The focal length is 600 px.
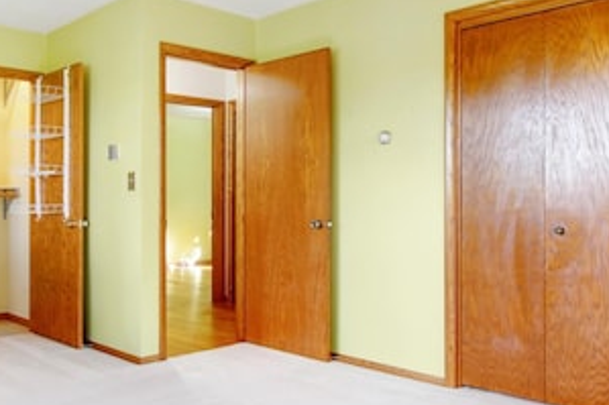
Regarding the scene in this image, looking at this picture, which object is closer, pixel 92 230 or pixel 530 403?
pixel 530 403

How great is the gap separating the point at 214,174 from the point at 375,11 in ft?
9.71

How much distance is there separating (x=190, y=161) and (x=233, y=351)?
5362mm

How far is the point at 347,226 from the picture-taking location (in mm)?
4204

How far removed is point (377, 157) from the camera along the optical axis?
13.3ft

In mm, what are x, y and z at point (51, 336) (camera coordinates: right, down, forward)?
(-2003, 1066, 4453)

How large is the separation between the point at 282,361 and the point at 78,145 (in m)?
2.15

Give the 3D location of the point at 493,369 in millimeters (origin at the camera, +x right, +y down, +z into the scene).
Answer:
(1028, 939, 3601)

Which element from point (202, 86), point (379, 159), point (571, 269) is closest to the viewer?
point (571, 269)

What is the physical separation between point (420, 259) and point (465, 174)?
585 millimetres

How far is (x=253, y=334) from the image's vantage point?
4613 mm

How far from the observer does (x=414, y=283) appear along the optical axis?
3869mm

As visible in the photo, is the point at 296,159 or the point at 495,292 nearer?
the point at 495,292

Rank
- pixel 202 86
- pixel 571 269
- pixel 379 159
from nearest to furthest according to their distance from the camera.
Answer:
pixel 571 269 → pixel 379 159 → pixel 202 86

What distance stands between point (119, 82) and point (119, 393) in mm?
2148

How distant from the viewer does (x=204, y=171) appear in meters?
9.49

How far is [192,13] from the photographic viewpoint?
13.9ft

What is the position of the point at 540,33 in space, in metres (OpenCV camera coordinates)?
(1.22, -0.90, 3.43)

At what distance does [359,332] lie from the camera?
4.12 meters

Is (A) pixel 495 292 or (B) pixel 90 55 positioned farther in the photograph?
(B) pixel 90 55

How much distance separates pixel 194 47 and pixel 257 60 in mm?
645

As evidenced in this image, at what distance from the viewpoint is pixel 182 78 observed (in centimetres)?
582

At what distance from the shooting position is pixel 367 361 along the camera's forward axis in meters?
4.07
